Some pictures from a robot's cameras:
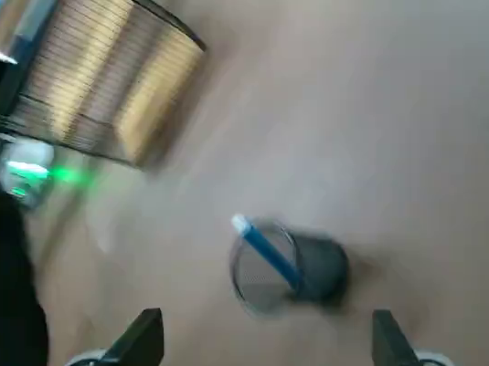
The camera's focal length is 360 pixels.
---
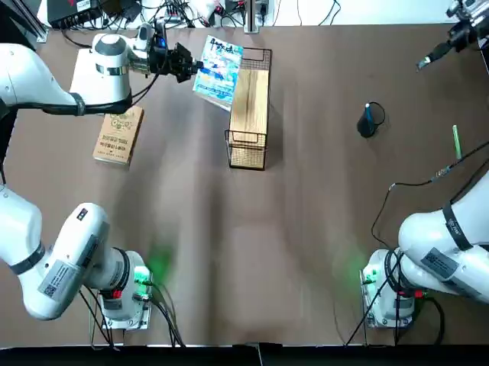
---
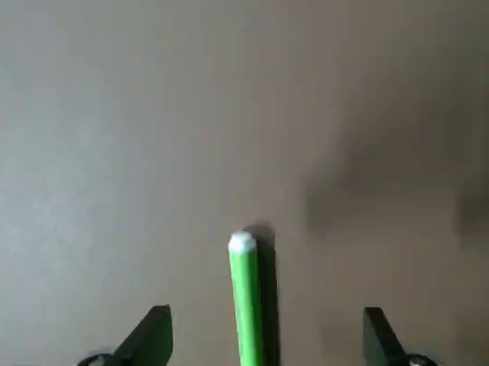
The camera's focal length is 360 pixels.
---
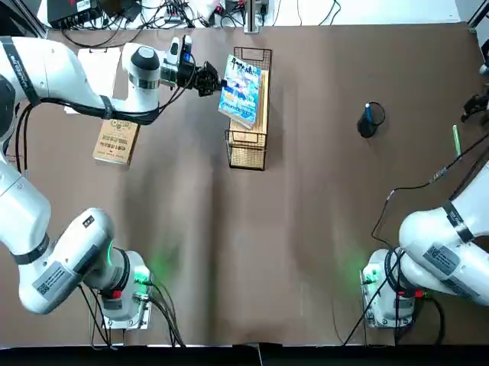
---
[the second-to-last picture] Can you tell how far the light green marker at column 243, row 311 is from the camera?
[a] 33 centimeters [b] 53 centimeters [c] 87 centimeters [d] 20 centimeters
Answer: d
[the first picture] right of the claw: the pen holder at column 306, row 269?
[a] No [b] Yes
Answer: b
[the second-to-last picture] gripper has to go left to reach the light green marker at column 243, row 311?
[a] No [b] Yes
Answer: b
